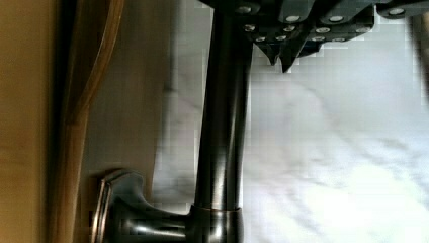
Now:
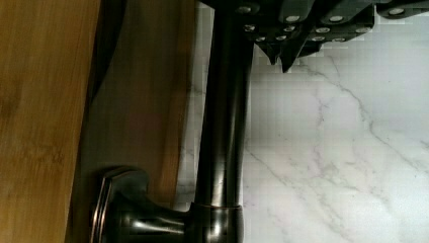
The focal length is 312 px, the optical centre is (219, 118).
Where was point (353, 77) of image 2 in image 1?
[318, 77]
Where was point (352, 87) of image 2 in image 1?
[317, 87]
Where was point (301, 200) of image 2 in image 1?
[270, 198]
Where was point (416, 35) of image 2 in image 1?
[376, 36]
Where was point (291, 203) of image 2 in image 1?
[261, 201]
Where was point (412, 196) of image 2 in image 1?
[375, 191]
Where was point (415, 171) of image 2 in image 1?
[377, 167]
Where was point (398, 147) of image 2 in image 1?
[361, 144]
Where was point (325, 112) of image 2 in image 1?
[292, 112]
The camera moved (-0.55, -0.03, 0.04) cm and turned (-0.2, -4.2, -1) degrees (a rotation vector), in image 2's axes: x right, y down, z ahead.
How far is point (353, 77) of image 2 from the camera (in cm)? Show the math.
Match in image 1: (318, 77)
Lens distortion: small
Corrected for the turn = (318, 77) rotated by (0.2, 4.2, 1) degrees = (345, 77)
Disparity in x = 345 - 353 = -8 px, too small to triangulate
Depth ~ 22.1 cm
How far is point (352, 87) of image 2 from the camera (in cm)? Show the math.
Match in image 1: (317, 87)
Lens distortion: small
Corrected for the turn = (317, 87) rotated by (0.2, 4.2, 1) degrees = (343, 87)
Disparity in x = 343 - 352 = -9 px, too small to triangulate
Depth ~ 22.0 cm
